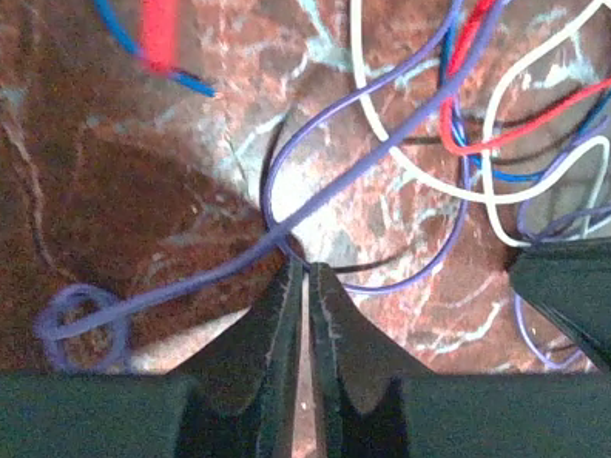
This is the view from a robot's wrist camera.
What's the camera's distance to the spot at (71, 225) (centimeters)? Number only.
11.8

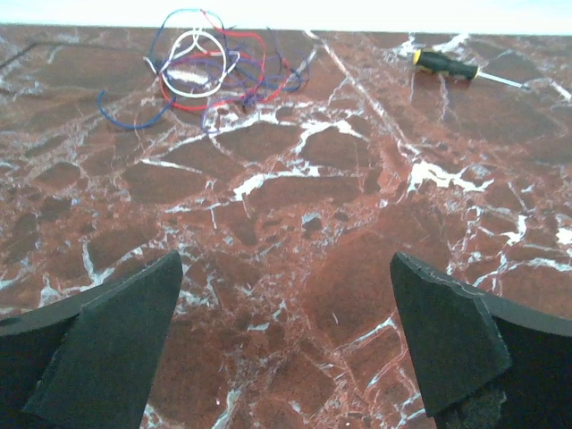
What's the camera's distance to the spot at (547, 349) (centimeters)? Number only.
6.1

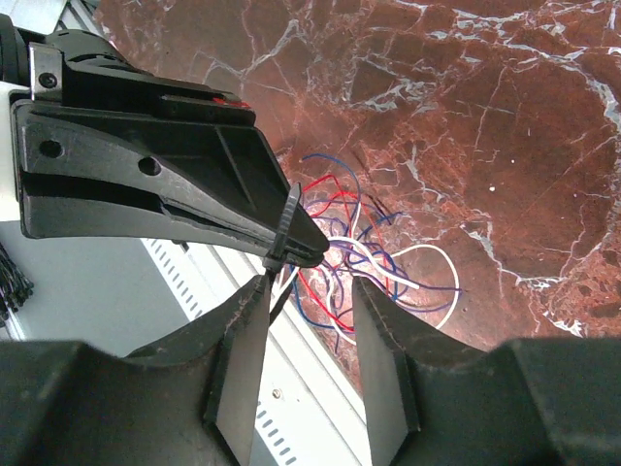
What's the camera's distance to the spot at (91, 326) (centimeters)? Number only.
54.7

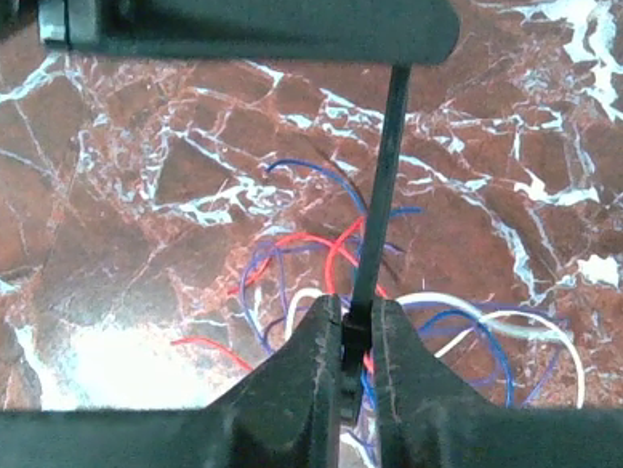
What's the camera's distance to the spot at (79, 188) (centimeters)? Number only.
35.6

